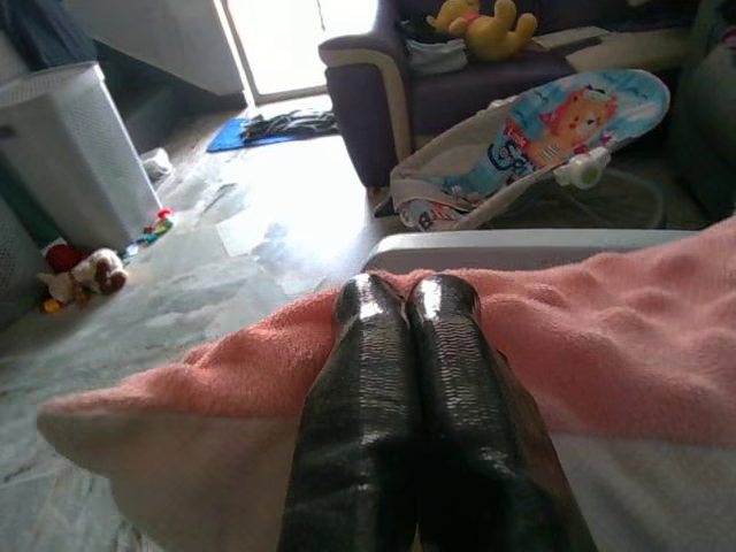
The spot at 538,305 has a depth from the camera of 10.6 centimeters.
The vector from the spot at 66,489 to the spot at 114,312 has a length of 51.7 centimeters.
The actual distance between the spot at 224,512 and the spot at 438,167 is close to 122.2 centimeters.
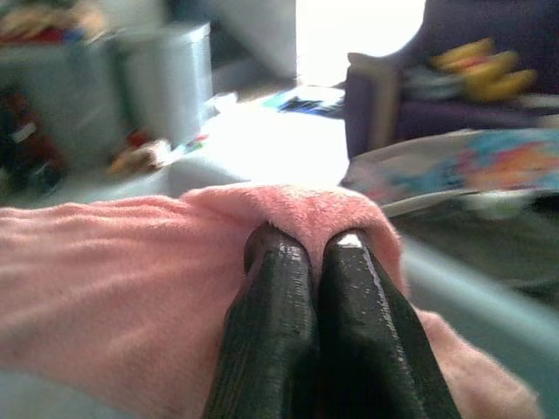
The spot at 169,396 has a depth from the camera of 7.7 centimeters.
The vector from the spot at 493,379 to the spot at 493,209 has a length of 88.4 centimeters.
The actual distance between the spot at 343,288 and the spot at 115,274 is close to 7.5 centimeters.
